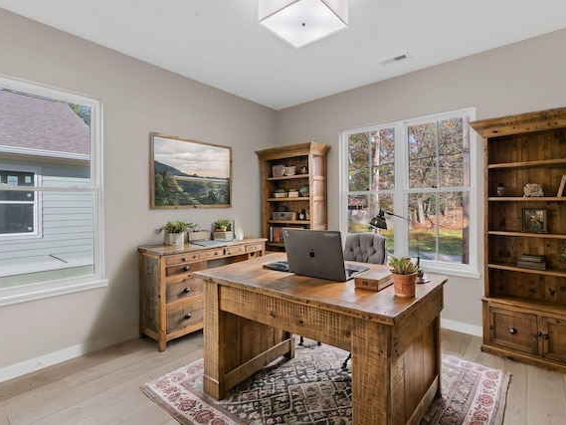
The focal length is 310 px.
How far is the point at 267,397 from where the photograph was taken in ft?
6.90

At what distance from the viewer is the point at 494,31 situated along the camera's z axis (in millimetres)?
2694

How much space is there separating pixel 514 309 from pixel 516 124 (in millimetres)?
1539

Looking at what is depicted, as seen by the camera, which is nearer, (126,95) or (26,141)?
(26,141)

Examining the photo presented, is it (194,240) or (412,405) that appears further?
(194,240)

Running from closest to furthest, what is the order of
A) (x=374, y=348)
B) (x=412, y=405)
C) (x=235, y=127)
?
1. (x=374, y=348)
2. (x=412, y=405)
3. (x=235, y=127)

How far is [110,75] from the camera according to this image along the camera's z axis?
297cm

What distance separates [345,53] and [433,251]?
228 centimetres

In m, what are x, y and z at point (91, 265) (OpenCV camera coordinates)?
(-1.79, 0.49, 2.91)

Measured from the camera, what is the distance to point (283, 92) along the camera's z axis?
4.09m

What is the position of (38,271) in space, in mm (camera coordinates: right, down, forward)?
(-2054, 492, 2624)

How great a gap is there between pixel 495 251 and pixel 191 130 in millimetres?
3442

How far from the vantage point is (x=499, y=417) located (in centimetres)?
190

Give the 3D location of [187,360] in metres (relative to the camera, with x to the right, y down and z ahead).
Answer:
(-0.82, 1.26, 2.67)

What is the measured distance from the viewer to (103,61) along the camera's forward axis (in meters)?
2.92

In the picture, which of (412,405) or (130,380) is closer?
(412,405)

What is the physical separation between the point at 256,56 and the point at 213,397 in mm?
2986

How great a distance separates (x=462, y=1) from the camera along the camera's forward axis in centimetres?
229

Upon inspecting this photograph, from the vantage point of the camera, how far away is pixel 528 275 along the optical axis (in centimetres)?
284

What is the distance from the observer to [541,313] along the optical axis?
98.4 inches

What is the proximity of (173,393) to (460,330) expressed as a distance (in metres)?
2.79

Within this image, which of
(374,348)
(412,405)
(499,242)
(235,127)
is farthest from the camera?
(235,127)

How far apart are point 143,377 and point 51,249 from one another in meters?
1.36
